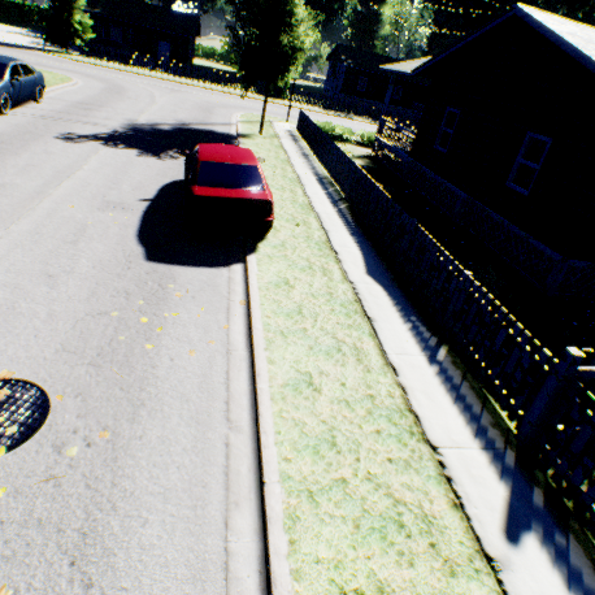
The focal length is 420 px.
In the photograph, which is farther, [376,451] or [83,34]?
[83,34]

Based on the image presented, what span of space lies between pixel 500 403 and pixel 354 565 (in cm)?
342

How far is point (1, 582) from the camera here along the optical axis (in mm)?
3498

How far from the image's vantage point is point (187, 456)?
15.3ft

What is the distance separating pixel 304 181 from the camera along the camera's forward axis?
574 inches

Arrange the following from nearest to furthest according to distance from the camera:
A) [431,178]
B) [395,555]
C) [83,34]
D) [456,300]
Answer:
1. [395,555]
2. [456,300]
3. [431,178]
4. [83,34]

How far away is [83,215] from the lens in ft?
29.5

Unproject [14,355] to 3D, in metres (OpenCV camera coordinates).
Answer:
(-3.45, 0.67, 5.37)

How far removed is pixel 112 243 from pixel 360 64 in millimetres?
50733

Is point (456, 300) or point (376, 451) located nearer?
point (376, 451)

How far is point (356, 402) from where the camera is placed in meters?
5.67

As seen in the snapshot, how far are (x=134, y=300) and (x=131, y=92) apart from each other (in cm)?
2203

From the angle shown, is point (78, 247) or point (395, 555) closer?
point (395, 555)

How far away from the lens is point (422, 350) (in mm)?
7017

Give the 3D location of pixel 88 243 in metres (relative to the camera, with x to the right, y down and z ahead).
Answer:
(-3.94, -1.06, 8.02)

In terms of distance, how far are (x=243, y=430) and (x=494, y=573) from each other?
2861mm

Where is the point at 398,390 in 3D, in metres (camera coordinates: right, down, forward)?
(1.45, 1.29, 6.03)

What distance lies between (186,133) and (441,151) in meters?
10.8

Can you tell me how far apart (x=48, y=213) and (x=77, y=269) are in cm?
243

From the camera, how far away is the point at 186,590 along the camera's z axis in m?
3.67

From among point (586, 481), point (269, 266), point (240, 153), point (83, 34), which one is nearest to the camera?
point (586, 481)

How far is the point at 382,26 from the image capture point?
6980 centimetres

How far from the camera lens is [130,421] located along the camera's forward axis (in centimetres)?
490
